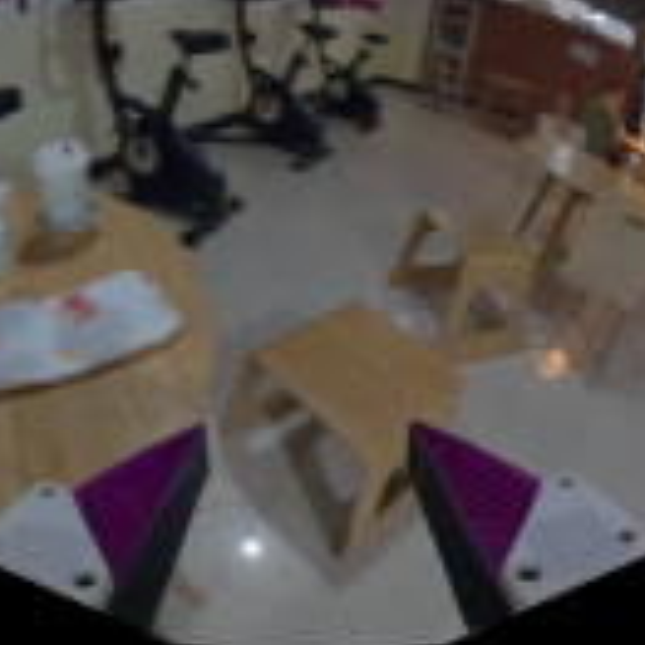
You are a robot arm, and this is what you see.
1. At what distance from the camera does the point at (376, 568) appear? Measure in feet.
3.5
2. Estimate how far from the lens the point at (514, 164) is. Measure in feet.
13.7
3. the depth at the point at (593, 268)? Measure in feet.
4.9
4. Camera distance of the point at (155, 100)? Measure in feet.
8.8
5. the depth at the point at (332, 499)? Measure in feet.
4.0
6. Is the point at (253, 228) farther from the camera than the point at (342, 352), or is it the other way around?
point at (253, 228)
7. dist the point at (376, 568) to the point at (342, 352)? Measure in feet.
2.1
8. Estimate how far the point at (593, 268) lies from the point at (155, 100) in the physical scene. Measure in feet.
9.8
